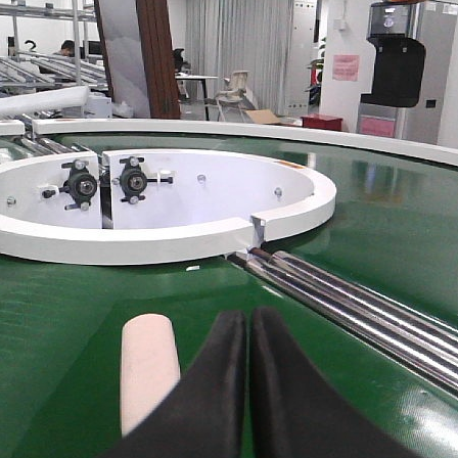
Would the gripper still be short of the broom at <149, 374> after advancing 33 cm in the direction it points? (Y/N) N
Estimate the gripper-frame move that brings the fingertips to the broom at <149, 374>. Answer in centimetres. left 6.0, down 14.2 and forward 16.9
